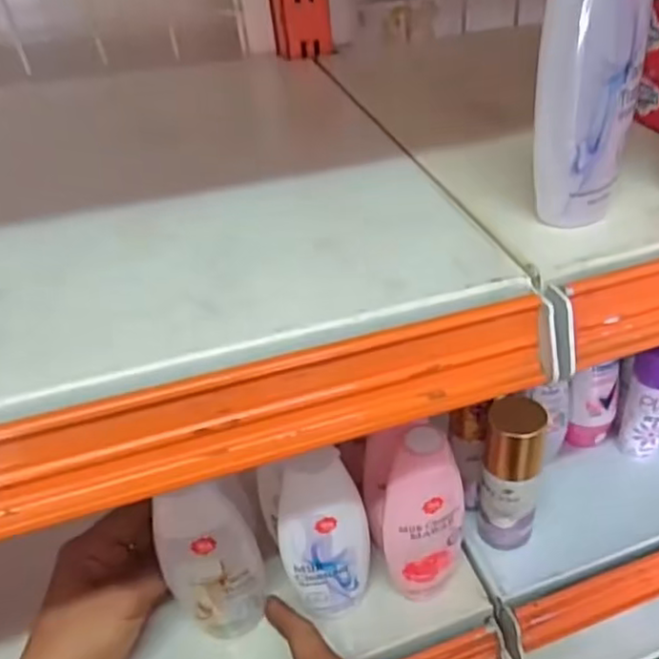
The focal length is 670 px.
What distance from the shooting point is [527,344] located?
0.809ft

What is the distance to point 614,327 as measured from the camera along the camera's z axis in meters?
0.259

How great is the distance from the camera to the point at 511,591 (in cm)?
40.2

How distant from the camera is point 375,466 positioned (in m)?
0.390

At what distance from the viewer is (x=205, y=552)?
1.153 feet

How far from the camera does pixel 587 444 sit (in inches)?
19.27

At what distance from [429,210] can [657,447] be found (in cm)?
30.4

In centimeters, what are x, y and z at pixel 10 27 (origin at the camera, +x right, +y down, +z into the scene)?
(-20.7, -19.9, 50.6)

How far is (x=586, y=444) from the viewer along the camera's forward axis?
490 millimetres

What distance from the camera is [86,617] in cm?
36.1

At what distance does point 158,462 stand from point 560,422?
319 mm

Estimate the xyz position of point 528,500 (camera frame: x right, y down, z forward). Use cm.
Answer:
(13.1, 11.3, 41.2)

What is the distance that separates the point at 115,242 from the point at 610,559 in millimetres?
354

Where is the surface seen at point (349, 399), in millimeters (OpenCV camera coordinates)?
(9, 26, 235)

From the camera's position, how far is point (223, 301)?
9.95 inches

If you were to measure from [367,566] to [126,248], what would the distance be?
9.41 inches

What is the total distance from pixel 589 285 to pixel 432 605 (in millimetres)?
261

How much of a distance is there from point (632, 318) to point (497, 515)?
198 mm
